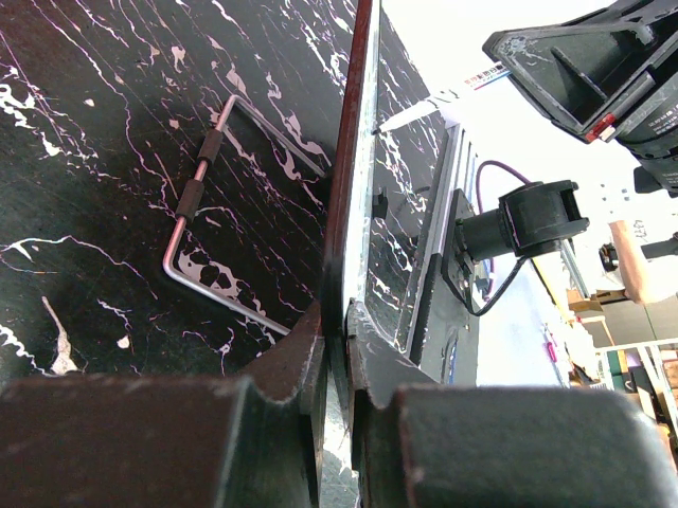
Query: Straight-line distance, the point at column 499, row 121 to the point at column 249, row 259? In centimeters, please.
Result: Around 67.0 centimeters.
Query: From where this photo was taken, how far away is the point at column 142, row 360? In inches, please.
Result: Somewhere near 7.7 inches.
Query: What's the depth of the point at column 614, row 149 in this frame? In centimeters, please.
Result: Approximately 78.1 centimeters.
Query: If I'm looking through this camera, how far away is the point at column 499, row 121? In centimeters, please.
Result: About 77.2 centimeters from the camera.
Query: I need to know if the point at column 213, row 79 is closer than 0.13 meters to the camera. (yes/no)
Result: No.
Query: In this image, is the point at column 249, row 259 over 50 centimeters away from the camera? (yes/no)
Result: No.
